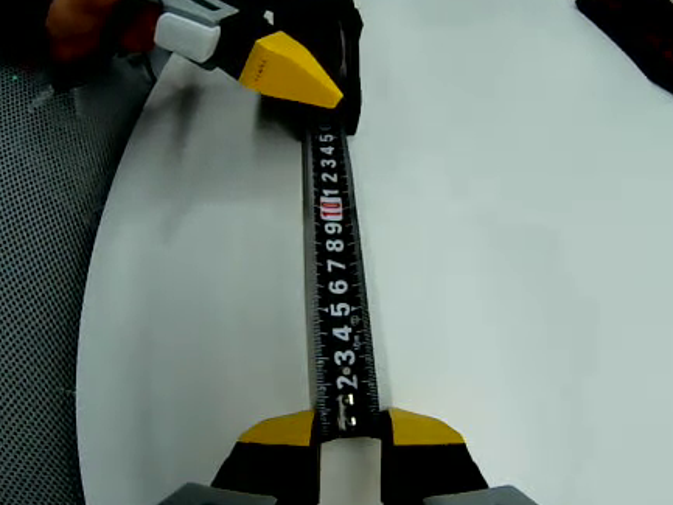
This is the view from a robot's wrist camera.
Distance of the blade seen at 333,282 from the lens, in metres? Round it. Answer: 0.13 m
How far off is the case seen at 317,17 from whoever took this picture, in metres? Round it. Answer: 0.15 m
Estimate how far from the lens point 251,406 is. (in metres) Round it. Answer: 0.13 m
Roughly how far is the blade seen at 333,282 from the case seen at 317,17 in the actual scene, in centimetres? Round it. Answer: 15 cm
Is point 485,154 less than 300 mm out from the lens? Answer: yep
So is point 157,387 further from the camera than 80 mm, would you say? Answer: yep
